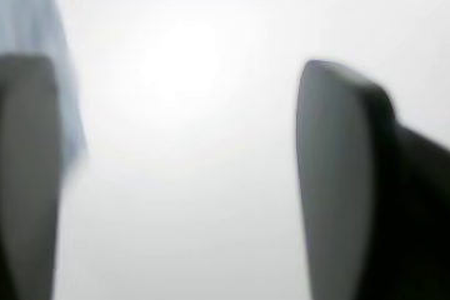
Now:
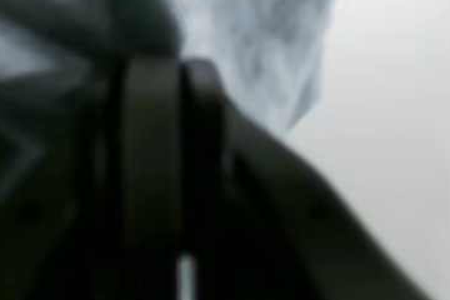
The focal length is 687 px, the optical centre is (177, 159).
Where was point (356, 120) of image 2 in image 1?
[150, 126]
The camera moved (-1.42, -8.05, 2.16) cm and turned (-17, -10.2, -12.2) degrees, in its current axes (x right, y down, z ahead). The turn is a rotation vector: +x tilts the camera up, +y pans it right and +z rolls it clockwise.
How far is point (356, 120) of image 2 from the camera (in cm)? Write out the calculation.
Same point in image 1: (150, 126)
Lens distortion: small
With the camera's turn undone = (150, 126) rotated by (17, 10.2, 12.2) degrees = (306, -80)
Disparity in y = -80 - 120 = -200 px
Pixels from centre = -80 - 159 = -239 px
Depth = (focal length · move down - pixels from centre · move ahead) / disparity = (687 · (-8.05) - (-239) · 2.16) / (-200) = (-5530.35 - (-516.24)) / (-200) = -5014.11 / (-200) = 25.1 cm
